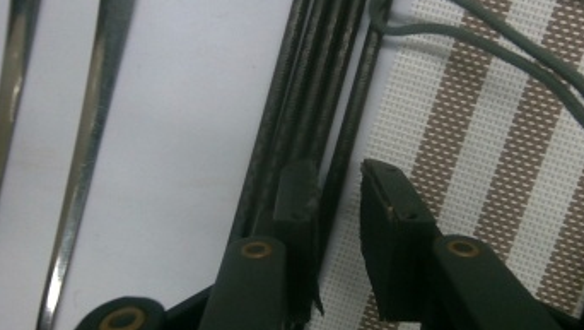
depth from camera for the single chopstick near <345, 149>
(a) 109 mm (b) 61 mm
(a)
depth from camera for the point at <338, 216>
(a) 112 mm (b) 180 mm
(a)
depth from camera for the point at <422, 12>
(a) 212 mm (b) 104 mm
(b)
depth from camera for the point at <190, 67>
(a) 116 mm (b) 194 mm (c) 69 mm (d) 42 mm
(a)
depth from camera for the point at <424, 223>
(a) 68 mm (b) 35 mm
(a)
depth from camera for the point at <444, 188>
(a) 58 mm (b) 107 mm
(b)
